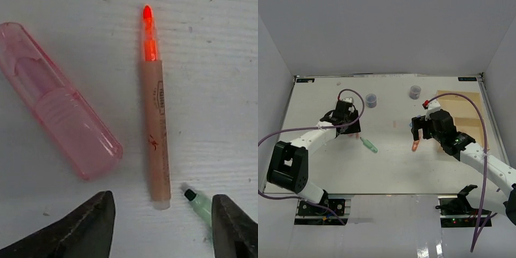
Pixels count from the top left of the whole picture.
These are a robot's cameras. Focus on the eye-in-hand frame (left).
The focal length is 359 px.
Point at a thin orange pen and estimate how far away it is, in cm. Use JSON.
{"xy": [155, 126], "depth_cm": 18.9}
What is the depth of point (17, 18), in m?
0.170
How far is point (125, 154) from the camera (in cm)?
19.8
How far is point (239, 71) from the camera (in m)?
0.196
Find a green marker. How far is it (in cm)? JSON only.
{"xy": [199, 203], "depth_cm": 20.6}
